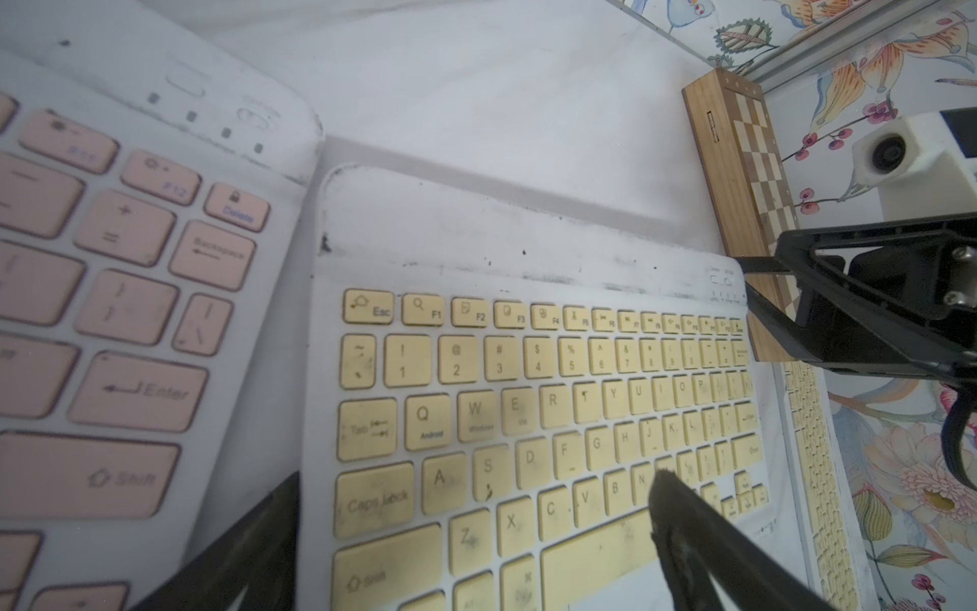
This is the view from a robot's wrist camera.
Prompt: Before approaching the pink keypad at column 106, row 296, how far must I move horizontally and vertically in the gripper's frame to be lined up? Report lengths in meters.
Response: 0.086 meters to the left and 0.054 meters up.

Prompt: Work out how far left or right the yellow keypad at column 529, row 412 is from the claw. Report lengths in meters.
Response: 0.016 meters to the right.

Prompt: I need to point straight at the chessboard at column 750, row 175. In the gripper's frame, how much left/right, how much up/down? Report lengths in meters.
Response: 0.226 meters to the right and 0.044 meters up.

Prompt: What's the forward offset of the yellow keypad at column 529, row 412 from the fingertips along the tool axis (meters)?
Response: 0.031 meters.

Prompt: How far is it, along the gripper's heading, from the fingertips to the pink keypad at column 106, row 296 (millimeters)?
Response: 7 millimeters.

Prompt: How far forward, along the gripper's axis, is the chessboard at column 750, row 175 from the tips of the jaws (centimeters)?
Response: 24.0 centimeters.

